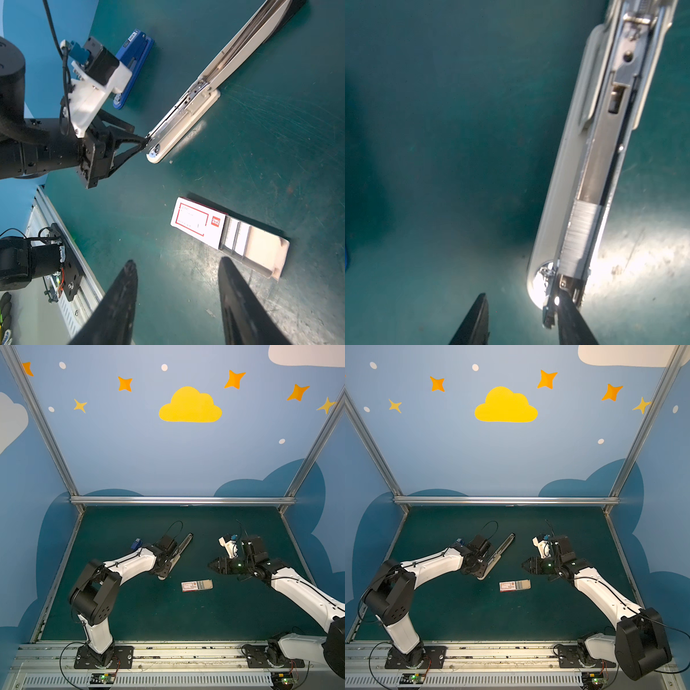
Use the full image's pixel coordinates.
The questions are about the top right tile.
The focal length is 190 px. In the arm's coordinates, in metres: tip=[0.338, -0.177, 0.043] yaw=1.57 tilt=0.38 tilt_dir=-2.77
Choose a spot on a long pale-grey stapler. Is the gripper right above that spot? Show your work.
Long pale-grey stapler: at (559, 185)
Where the gripper would land: (526, 261)
Gap right in the picture ≈ 0.020 m
Gap up in the picture ≈ 0.047 m
Picture right, in the arm's axes = (cos(yaw), sin(yaw)) = (cos(1.57), sin(1.57)) = (0.001, 1.000)
Picture up, in the arm's axes = (-sin(yaw), cos(yaw)) = (-1.000, 0.001)
Move = gap right × picture right + gap up × picture up = 0.020 × (0.001, 1.000) + 0.047 × (-1.000, 0.001) = (-0.047, 0.020) m
Goal = tip + move = (0.338, -0.177) + (-0.047, 0.020) = (0.291, -0.157) m
Distance to move = √((-0.047)² + 0.020²) = 0.051 m
Lined up (within 0.02 m)? 0.051 ≥ 0.02, so no
